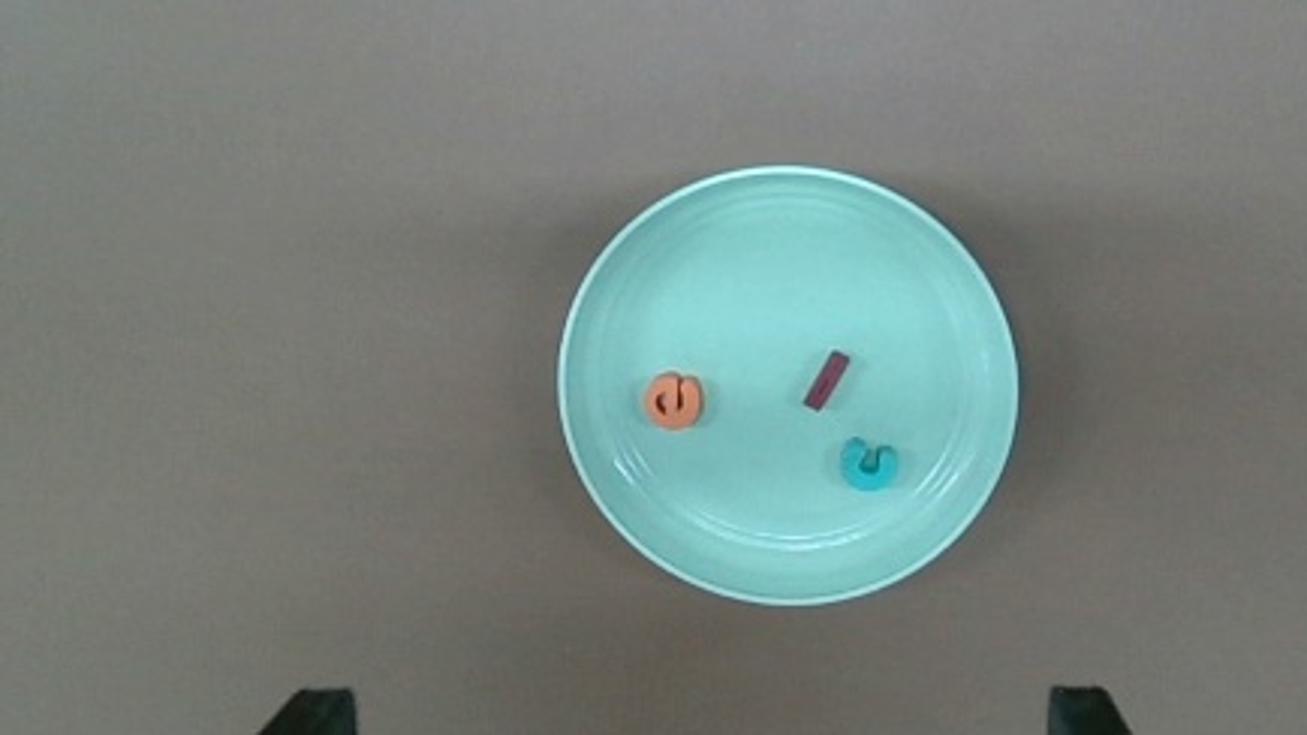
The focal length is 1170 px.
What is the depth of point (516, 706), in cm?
56.8
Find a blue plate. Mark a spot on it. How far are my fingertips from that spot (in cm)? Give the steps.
Where the fingertips would meet: pixel (707, 713), depth ≈ 16.4 cm
Blue plate: pixel (760, 272), depth ≈ 51.2 cm
Forward = object depth − fingertip depth = 51.2 − 16.4 = 34.8 cm
Right of the fingertips ≈ 0.2 cm
Down from the fingertips ≈ -6.2 cm
Total distance = √(forward² + right² + down²) = √(34.8² + 0.2² + (-6.2)²) = 35.3 cm
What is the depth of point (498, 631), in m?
0.56
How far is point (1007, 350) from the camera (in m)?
0.49
